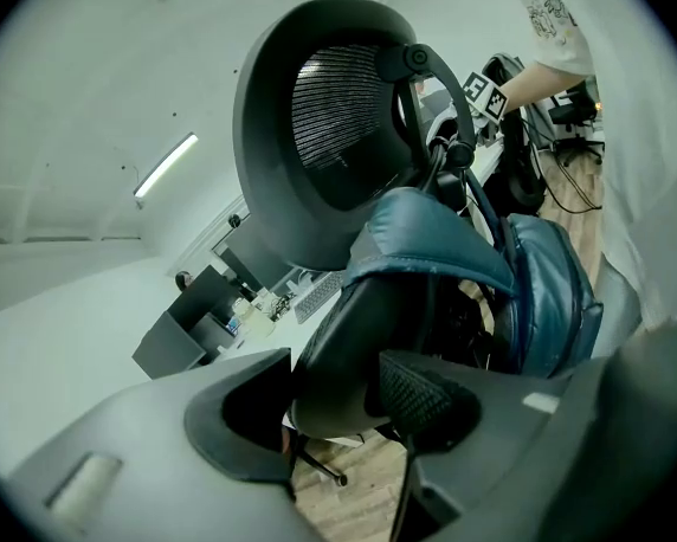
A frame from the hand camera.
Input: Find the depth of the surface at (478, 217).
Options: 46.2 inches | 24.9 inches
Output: 24.9 inches
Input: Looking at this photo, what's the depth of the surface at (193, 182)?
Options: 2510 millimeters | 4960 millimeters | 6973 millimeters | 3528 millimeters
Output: 2510 millimeters
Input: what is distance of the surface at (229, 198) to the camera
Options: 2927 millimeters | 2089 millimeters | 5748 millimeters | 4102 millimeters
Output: 2927 millimeters
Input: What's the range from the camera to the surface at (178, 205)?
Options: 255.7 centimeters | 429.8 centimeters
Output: 255.7 centimeters
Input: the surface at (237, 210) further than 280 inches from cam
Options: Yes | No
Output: No
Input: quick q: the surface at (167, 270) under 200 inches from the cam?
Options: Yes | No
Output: Yes
